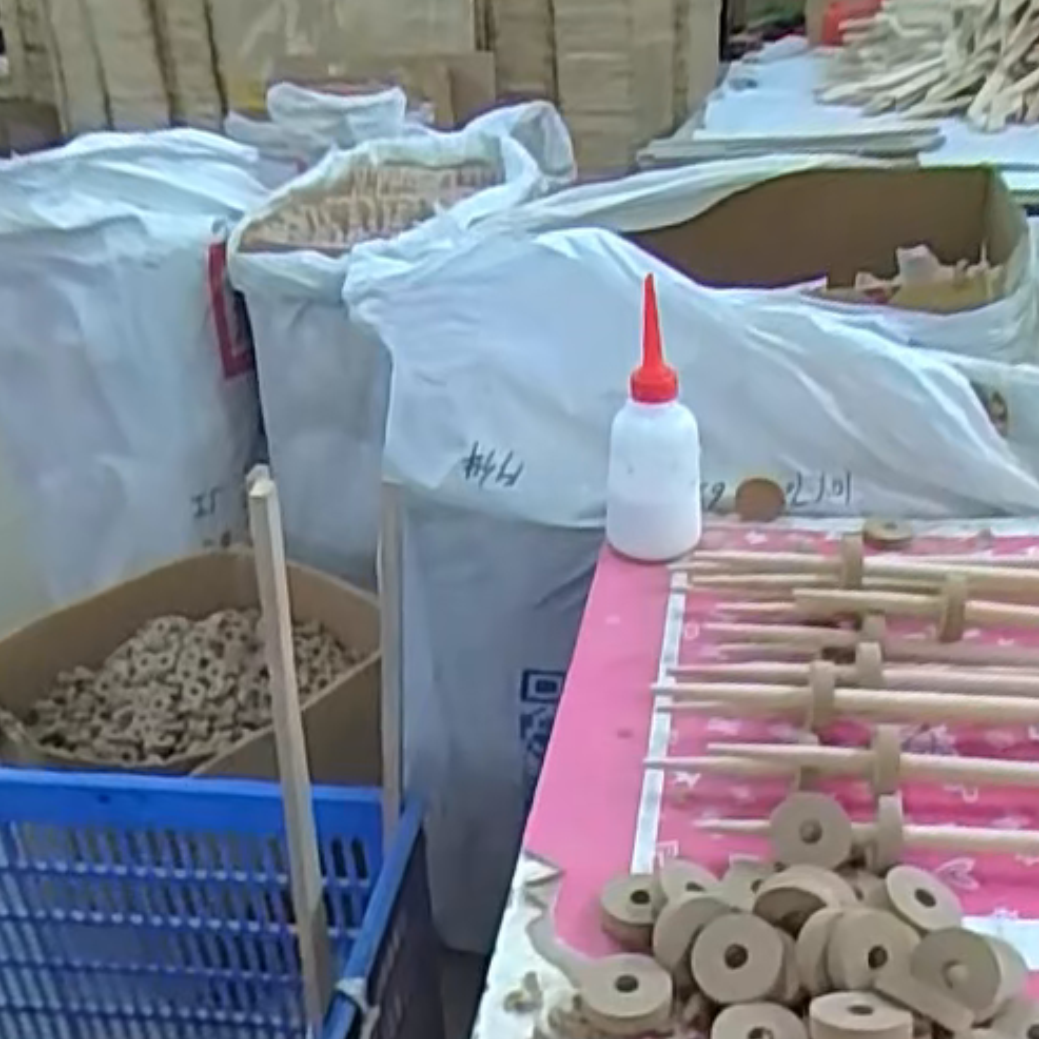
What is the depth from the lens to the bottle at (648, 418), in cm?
78.4
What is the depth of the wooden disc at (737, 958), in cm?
48.0
